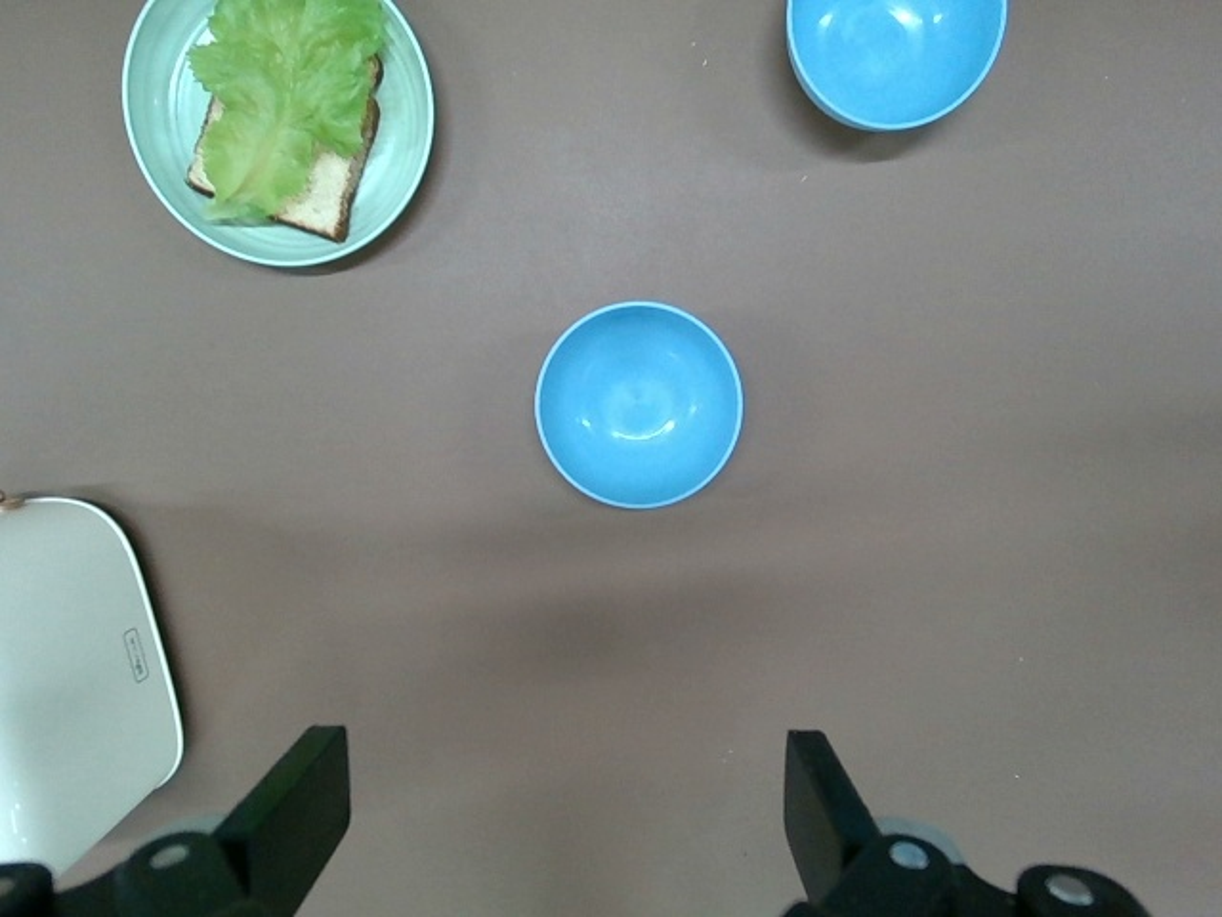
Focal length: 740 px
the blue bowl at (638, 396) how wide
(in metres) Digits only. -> 0.140
